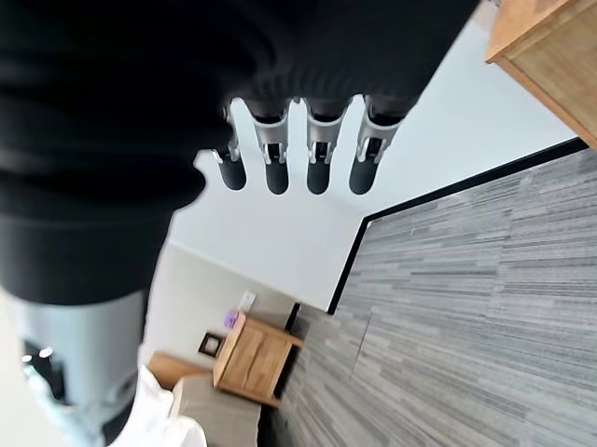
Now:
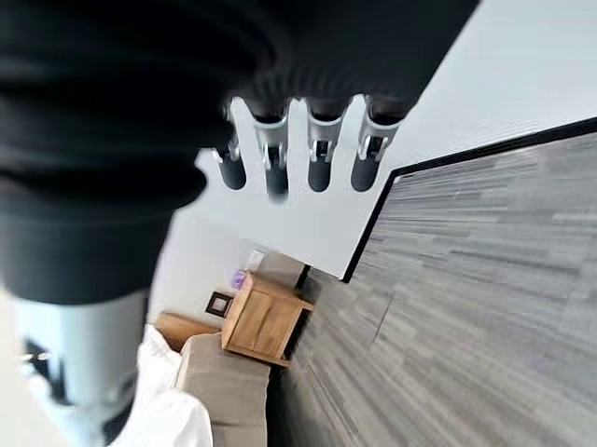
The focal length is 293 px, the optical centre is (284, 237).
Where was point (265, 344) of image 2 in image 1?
[256, 381]
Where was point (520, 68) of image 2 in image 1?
[439, 136]
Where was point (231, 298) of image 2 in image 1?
[224, 338]
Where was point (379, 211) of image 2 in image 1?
[356, 250]
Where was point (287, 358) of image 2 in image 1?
[278, 397]
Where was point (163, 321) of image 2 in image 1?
[156, 363]
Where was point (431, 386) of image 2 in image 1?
[403, 384]
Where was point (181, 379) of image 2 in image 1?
[174, 412]
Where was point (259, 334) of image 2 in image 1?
[251, 371]
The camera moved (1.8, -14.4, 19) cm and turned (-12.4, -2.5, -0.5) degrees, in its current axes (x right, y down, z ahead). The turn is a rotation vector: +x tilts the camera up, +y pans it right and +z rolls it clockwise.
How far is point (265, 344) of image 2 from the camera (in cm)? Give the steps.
Match in image 1: (256, 381)
Lens distortion: small
Corrected for the turn = (256, 381) rotated by (12.4, 2.5, 0.5) degrees = (270, 308)
Parallax in y = 308 - 344 = -36 px
Pixels from centre = 308 - 237 = 71 px
Depth = (focal length · move down - pixels from centre · move ahead) / parallax = (293 · (-14.4) - 71 · 19) / (-36) = (-4219.2 - 1349) / (-36) = -5568.2 / (-36) = 154.7 cm
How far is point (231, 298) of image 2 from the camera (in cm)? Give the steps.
Match in image 1: (224, 338)
Lens distortion: small
Corrected for the turn = (224, 338) rotated by (12.4, 2.5, 0.5) degrees = (239, 270)
Parallax in y = 270 - 298 = -28 px
Pixels from centre = 270 - 237 = 33 px
Depth = (focal length · move down - pixels from centre · move ahead) / parallax = (293 · (-14.4) - 33 · 19) / (-28) = (-4219.2 - 627) / (-28) = -4846.2 / (-28) = 173.1 cm
